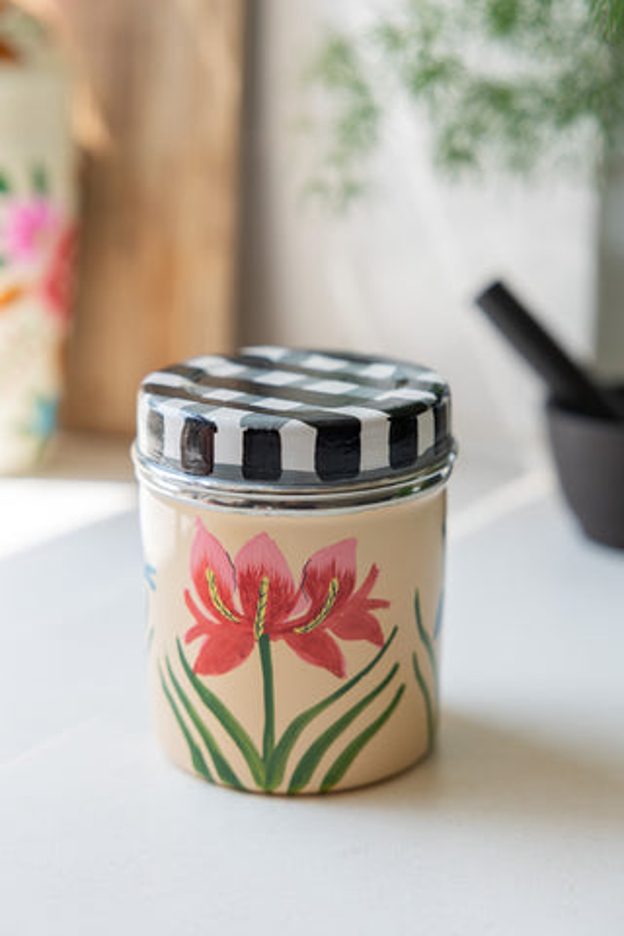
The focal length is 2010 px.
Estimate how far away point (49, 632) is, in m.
0.72
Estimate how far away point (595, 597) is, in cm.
76.5
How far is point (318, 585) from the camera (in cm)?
57.0
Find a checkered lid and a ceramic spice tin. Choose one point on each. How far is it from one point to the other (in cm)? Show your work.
Checkered lid: pixel (293, 420), depth ≈ 55.9 cm
Ceramic spice tin: pixel (295, 566), depth ≈ 56.7 cm
Gap across the image ≈ 4.1 cm
Depth gap = 56.7 - 55.9 = 0.8 cm
Distance = √(gap across the image² + depth gap²) = √(4.1² + 0.8²) = 4.2 cm
